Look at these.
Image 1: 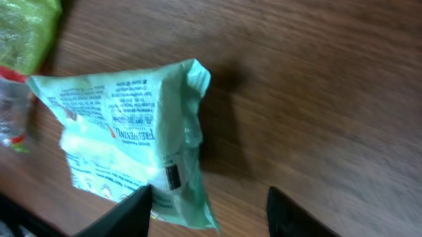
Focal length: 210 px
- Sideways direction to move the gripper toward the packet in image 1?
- left
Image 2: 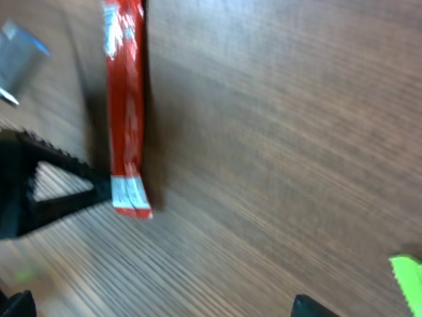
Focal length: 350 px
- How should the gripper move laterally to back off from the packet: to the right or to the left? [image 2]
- right
